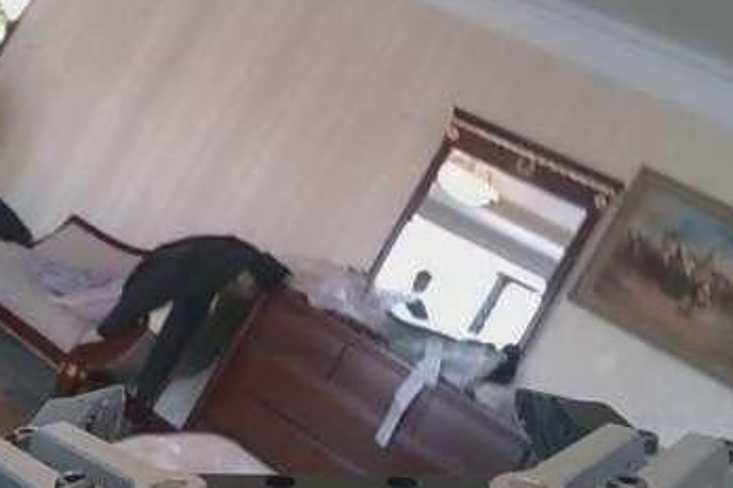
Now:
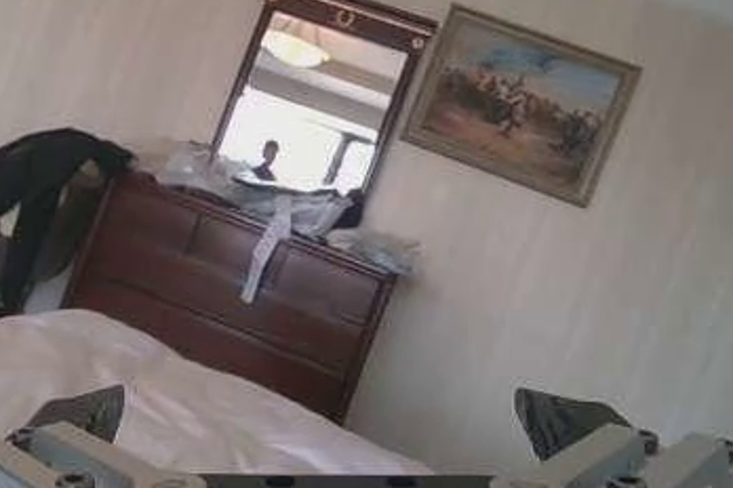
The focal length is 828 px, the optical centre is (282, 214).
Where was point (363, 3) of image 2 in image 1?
[546, 153]
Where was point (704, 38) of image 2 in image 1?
out of view
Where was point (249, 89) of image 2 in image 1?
[415, 219]
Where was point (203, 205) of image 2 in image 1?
[351, 334]
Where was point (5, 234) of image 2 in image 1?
[152, 330]
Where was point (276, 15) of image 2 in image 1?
[455, 153]
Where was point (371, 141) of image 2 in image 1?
[533, 291]
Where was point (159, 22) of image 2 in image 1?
[335, 143]
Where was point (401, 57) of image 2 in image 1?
[579, 212]
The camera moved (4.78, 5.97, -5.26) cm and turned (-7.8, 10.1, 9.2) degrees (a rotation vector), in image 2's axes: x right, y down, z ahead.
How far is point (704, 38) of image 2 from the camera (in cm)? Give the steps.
Match in image 1: out of view, so can't triangulate
Estimated depth ≈ 332.1 cm
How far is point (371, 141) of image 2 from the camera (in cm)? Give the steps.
Match in image 1: (533, 291)
Lens distortion: small
Without the rotation = (533, 291) rotated by (7.8, -10.1, -9.2) degrees = (380, 149)
Disparity in x = 380 - 371 = 9 px, too small to triangulate
Estimated depth ≈ 346.9 cm
